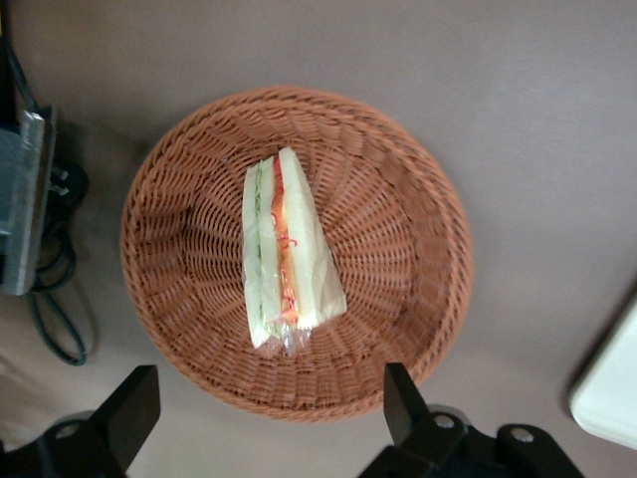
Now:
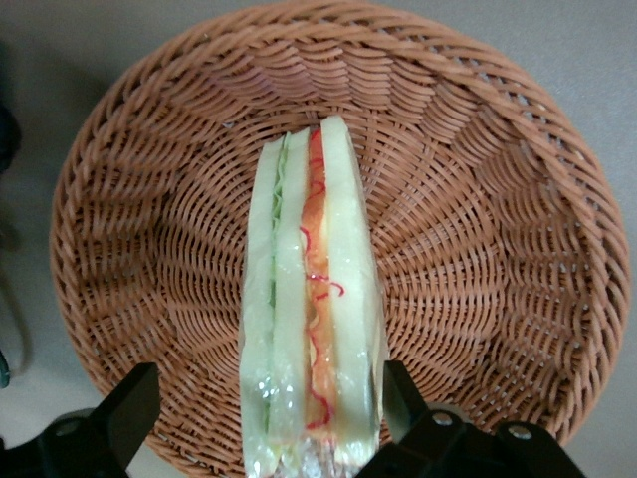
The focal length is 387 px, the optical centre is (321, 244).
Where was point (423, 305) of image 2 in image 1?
[361, 260]
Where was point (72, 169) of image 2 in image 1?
[133, 197]
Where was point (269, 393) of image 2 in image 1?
[261, 299]
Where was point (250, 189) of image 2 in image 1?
[241, 197]
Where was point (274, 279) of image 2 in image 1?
[259, 243]
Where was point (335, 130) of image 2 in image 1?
[287, 156]
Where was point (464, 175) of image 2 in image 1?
[373, 173]
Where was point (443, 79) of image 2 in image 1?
[340, 122]
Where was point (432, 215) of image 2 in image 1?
[358, 201]
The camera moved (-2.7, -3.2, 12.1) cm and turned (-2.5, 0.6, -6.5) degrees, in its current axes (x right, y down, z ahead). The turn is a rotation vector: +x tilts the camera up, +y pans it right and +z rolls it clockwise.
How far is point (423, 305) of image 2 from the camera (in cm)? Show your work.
Match in image 1: (361, 260)
Lens distortion: small
With the camera's turn undone = (361, 260) rotated by (2.5, -0.6, 6.5) degrees = (356, 247)
Shift in x = 356 − 423 = -67 px
Pixels from centre = 356 − 321 = 35 px
Depth = (focal length × move right − pixels from centre × move ahead) / shift = (387 × (-2.7) − 35 × 12.1) / (-67) = (-1044.9 − 423.5) / (-67) = -1468.4 / (-67) = 21.9 cm
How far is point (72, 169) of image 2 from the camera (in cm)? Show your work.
Match in image 1: (133, 197)
Lens distortion: small
With the camera's turn undone = (133, 197) rotated by (2.5, -0.6, 6.5) degrees = (134, 158)
Shift in x = 134 − 72 = 62 px
Pixels from centre = 134 − 321 = -187 px
Depth = (focal length × move right − pixels from centre × move ahead) / shift = (387 × (-2.7) − (-187) × 12.1) / 62 = (-1044.9 − (-2262.7)) / 62 = 1217.8 / 62 = 19.6 cm
